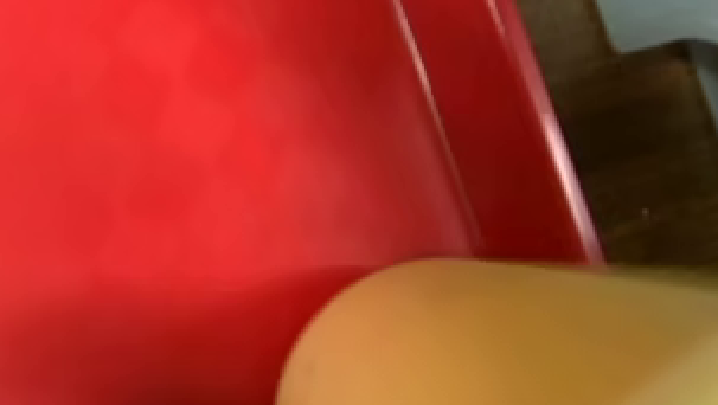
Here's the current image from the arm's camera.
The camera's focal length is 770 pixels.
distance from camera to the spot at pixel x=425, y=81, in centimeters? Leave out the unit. 15.8
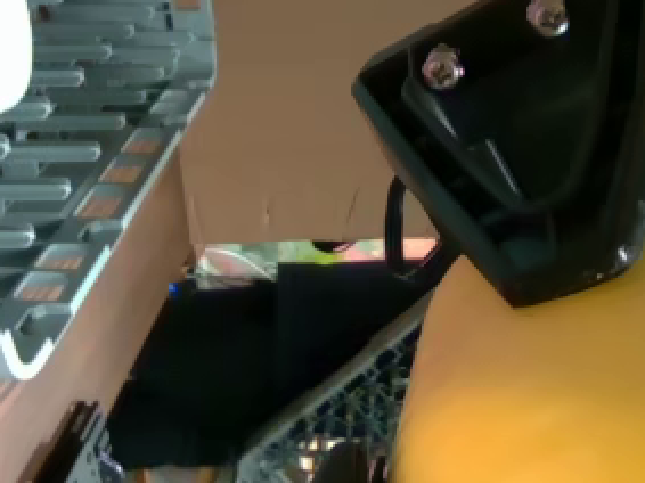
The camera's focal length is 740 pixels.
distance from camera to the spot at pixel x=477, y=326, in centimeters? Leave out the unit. 9.3
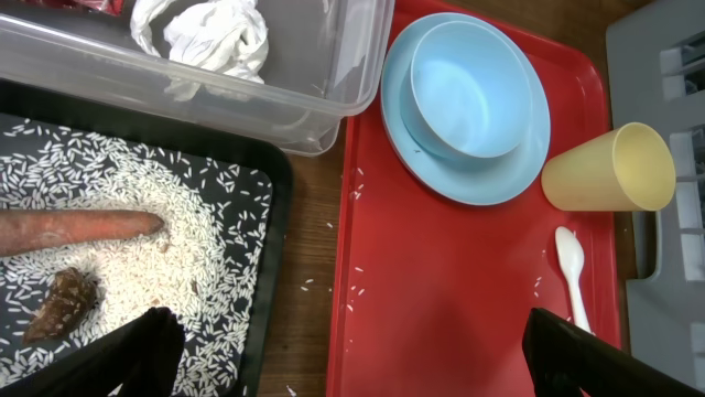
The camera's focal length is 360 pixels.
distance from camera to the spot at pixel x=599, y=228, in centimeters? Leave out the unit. 37.7
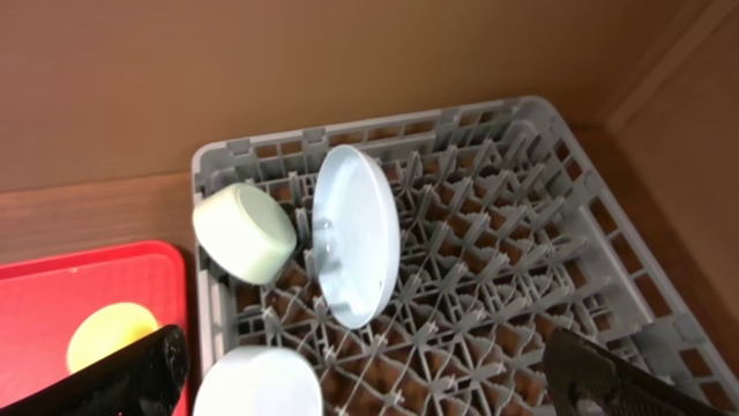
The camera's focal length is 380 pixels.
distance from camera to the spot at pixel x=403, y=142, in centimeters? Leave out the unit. 53.2
